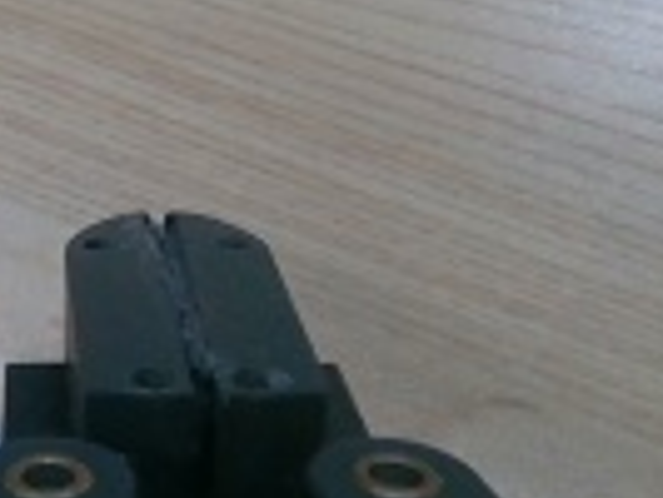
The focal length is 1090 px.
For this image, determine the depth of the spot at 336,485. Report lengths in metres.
The spot at 336,485 sits about 0.073 m away.
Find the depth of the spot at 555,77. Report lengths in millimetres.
Close to 149 mm.
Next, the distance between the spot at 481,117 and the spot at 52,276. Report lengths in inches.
Around 2.3 in, point to point.
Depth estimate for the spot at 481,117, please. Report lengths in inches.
Approximately 5.7 in.
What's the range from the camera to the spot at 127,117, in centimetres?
It's 13.9 cm away.
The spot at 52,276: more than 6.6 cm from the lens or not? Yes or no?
Yes
